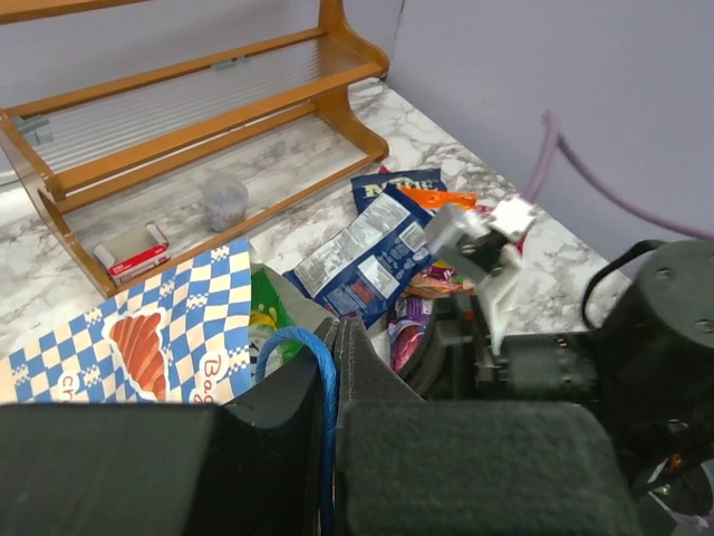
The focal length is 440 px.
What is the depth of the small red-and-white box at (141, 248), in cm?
52.0
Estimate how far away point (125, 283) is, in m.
0.506
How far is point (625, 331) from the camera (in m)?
0.209
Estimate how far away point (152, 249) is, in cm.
52.7
